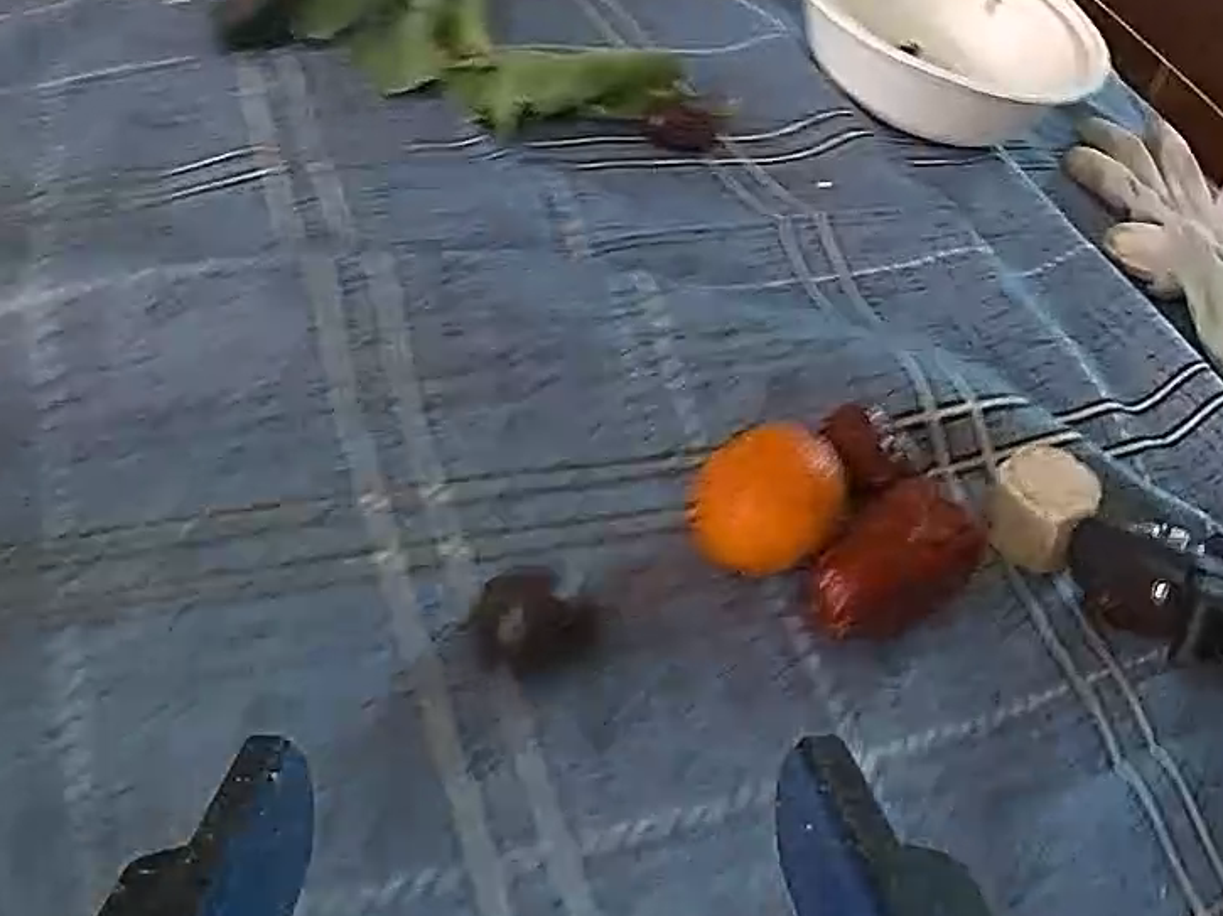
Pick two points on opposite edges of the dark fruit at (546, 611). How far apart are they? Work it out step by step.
True span ≈ 2.3 cm
Edge pixels: (476, 639), (585, 597)
Span in the image = sqrt((585 - 476)^2 + (639 - 597)^2) = 117 px
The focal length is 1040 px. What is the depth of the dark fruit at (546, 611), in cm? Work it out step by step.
Depth = focal length * true span / span in the image = 1040 * 2.3 / 117 = 20.4 cm
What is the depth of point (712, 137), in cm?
35.4
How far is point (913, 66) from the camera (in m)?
0.355
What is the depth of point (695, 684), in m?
0.216
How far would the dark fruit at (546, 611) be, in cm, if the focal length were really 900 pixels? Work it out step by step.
Depth = focal length * true span / span in the image = 900 * 2.3 / 117 = 17.7 cm
